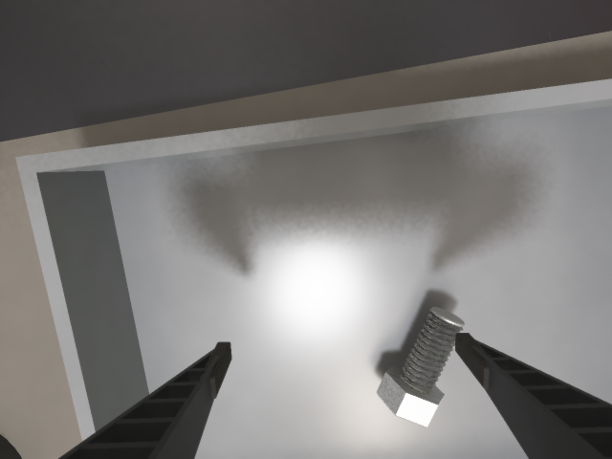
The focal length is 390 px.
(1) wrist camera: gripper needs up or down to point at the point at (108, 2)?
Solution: up
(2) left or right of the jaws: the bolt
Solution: right
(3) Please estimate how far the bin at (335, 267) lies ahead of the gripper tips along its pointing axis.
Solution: 61 mm
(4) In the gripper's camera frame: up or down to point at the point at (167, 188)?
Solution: up
